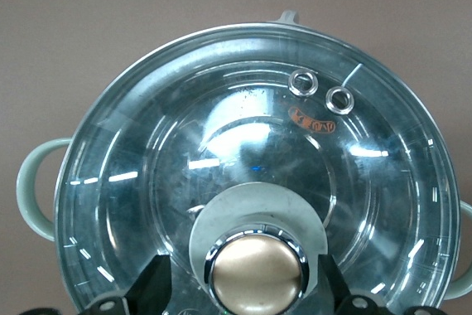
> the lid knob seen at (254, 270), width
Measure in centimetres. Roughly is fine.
roughly 4 centimetres
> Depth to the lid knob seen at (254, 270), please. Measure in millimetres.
roughly 134 millimetres
